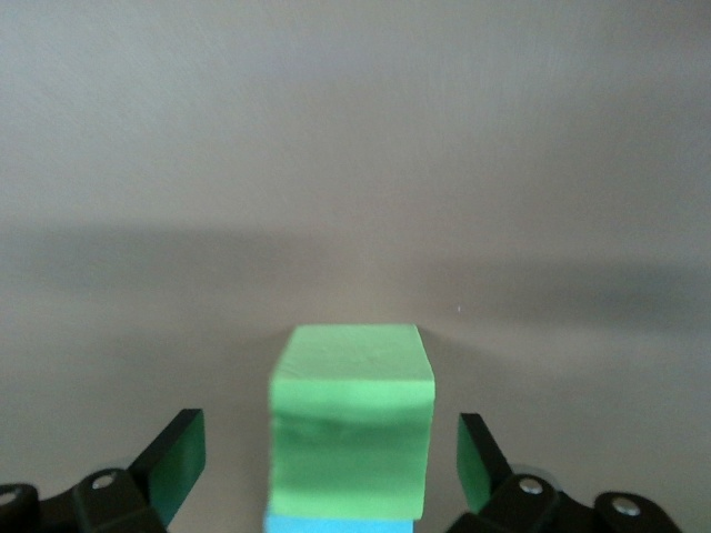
Operator: Which of point (546, 499) or point (671, 291) is the shorter distance from the camera? Use a full sentence.
Robot: Between point (671, 291) and point (546, 499), the nearer to the camera turns out to be point (546, 499).
Operator: Report the depth value at point (632, 59). Use cm. Use a full sentence.
Robot: Point (632, 59) sits 18.0 cm from the camera.
Operator: How far off is point (117, 74) from whoever took this picture, in cm? Use a full sentence.
Robot: The distance from the camera to point (117, 74) comes out to 18.4 cm.
Operator: Which is closer: point (589, 76), point (662, 371)? Use a full sentence.
Robot: Of point (589, 76) and point (662, 371), the shallower in depth is point (589, 76).
